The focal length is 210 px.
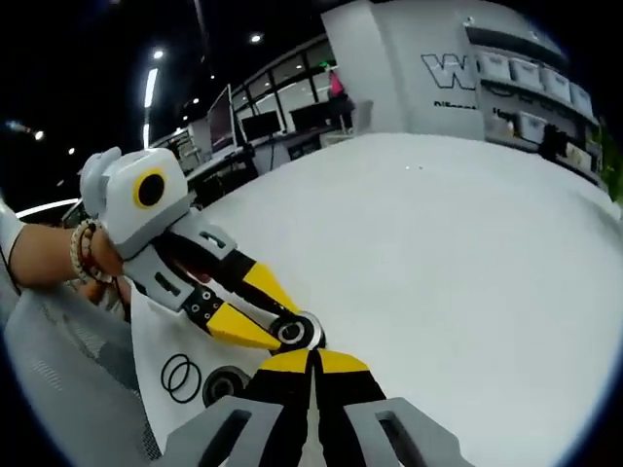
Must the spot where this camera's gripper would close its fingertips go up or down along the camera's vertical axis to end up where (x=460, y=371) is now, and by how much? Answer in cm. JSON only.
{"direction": "down", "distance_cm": 2.0}

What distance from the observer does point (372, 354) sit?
12.5 centimetres

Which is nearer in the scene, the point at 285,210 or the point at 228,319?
the point at 228,319

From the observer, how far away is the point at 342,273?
197 mm

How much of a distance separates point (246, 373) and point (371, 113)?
88.15 inches

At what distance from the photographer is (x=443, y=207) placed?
24.7cm

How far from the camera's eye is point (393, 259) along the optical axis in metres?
0.194

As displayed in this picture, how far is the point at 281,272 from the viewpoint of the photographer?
8.69 inches

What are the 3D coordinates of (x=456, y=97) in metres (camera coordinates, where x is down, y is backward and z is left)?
(-1.608, -1.352, -1.521)

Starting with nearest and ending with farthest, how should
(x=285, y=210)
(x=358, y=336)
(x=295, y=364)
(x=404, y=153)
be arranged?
(x=295, y=364) < (x=358, y=336) < (x=285, y=210) < (x=404, y=153)

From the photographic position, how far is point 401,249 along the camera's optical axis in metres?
0.203

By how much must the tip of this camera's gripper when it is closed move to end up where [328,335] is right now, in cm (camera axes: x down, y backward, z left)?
(0.5, -2.2, -0.7)

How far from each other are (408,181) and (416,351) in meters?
0.317

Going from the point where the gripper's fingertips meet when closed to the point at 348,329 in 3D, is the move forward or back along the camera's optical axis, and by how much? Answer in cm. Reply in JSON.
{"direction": "forward", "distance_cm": 2.2}

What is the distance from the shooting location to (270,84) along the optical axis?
3257 mm

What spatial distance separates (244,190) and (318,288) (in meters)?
0.467

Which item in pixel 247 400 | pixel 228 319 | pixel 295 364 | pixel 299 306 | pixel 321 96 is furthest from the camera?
pixel 321 96

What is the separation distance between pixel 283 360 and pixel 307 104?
419.1 centimetres

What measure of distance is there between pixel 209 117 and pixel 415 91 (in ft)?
6.867

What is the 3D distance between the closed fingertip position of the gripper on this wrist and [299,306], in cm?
5.5

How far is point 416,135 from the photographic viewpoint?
2.451 ft

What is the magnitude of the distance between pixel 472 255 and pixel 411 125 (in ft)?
3.491

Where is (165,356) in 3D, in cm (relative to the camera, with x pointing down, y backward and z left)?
(11.5, -15.3, 15.7)

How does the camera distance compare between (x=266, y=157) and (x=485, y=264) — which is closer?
(x=485, y=264)

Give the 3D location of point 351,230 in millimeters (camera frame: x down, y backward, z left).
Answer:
(-22, -255, -47)

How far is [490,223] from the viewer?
0.633 feet

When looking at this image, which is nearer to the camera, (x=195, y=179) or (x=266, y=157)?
(x=195, y=179)
